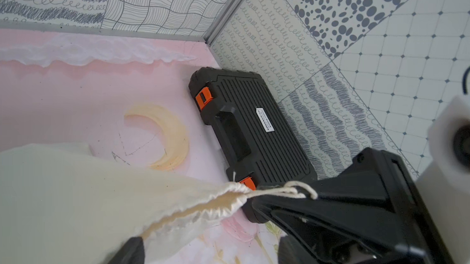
the black case at column 266, row 157 lateral displacement: 13.3cm to the right
depth to the black case at column 266, row 157: 51.0cm
